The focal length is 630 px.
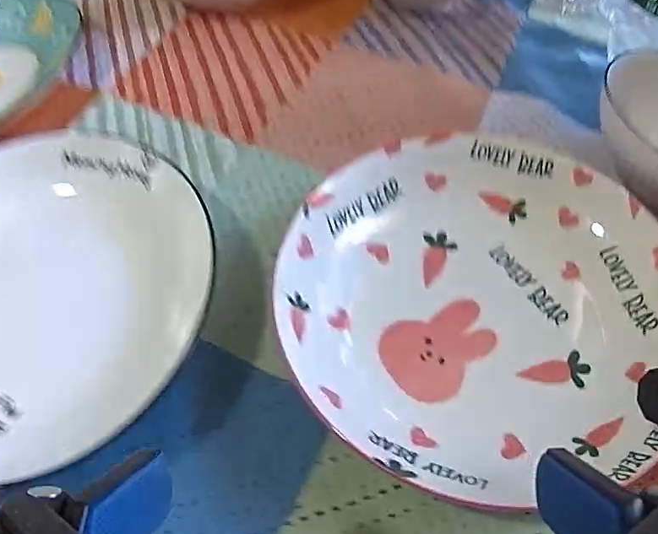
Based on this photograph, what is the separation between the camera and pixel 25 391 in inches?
10.33

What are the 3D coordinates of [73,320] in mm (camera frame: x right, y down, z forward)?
(-124, 24, 287)

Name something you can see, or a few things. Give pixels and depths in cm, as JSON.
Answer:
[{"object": "rabbit plate", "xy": [487, 328], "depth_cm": 28.5}, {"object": "white plate", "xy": [28, 312], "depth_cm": 28.9}]

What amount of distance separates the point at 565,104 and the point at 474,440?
0.835 feet

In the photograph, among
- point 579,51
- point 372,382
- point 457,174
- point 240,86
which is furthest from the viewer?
point 579,51

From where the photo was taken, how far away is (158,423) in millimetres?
262

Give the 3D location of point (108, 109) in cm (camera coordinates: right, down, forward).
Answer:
(-14.5, -10.5, 39.0)

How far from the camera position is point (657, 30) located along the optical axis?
37.6cm

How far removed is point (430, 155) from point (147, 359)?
6.90 inches

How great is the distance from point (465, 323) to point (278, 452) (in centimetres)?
10.4

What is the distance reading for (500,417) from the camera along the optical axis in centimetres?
25.8

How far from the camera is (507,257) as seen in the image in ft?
1.017

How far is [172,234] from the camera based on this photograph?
0.298 metres

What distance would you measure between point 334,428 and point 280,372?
0.061 metres

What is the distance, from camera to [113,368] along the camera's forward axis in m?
0.268

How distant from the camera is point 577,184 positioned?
0.316 m

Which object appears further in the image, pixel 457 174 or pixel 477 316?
pixel 457 174

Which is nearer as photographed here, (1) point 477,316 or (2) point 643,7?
(1) point 477,316
